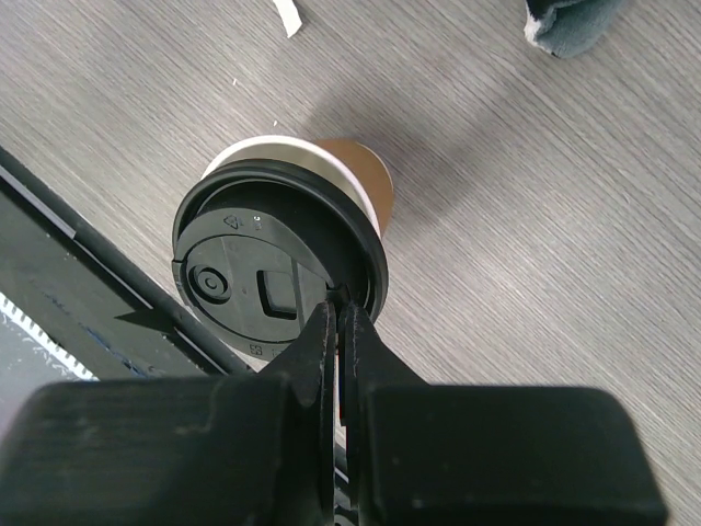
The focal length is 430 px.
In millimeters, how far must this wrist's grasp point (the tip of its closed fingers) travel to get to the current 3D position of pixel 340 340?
39

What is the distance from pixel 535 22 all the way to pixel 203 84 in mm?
191

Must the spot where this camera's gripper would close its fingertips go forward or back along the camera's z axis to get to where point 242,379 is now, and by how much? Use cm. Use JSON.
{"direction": "back", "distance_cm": 11.4}

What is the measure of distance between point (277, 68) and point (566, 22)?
152 mm

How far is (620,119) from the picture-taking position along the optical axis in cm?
21.0

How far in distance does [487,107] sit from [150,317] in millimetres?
311

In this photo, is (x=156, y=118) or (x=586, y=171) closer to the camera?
(x=586, y=171)

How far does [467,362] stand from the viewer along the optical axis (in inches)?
11.40

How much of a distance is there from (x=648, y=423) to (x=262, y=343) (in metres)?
0.254

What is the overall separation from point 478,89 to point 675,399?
8.64 inches

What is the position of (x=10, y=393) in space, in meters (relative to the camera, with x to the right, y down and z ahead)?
(-0.381, 0.146, 0.473)

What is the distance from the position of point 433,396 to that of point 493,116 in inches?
8.72

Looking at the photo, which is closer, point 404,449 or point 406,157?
point 404,449

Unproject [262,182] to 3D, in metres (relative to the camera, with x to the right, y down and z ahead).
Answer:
(-0.031, -0.028, 0.149)

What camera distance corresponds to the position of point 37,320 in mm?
406

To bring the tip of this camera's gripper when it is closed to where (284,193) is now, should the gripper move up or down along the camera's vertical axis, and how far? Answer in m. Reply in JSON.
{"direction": "up", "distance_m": 0.042}

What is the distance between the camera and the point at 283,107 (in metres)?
0.257

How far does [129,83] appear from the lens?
28.1cm

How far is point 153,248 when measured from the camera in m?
0.331

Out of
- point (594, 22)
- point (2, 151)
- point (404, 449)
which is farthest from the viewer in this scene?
point (2, 151)

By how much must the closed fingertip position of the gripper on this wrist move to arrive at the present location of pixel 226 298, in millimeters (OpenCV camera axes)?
(-47, -4, 18)

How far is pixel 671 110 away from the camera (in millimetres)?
202

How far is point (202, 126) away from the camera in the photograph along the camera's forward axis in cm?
27.8

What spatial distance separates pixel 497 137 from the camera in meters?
0.229

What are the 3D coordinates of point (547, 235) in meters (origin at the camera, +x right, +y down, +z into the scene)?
(0.110, -0.016, 0.242)

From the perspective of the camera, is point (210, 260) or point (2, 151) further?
point (2, 151)

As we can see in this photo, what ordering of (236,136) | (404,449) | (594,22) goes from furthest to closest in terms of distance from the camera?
(236,136) → (594,22) → (404,449)
